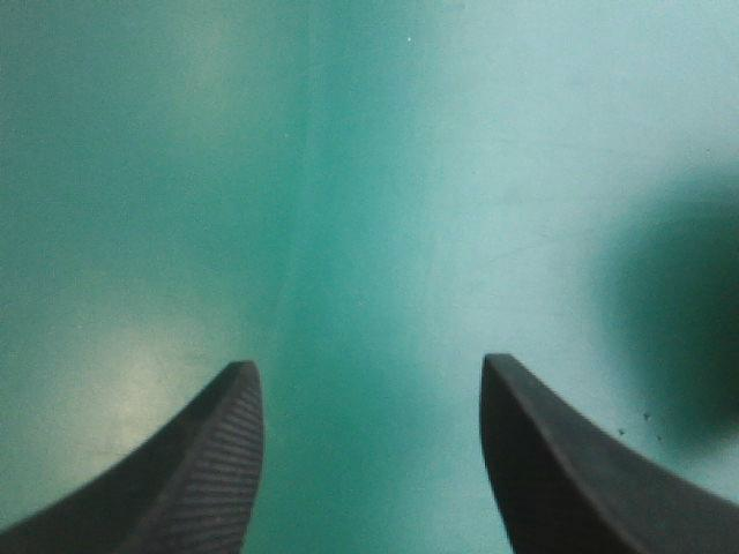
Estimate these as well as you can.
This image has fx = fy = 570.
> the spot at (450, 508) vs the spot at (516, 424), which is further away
spot at (450, 508)
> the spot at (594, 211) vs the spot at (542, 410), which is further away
spot at (594, 211)
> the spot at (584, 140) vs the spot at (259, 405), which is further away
spot at (584, 140)
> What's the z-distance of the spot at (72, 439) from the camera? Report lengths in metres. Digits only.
0.263
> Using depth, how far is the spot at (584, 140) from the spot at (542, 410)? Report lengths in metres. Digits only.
0.227
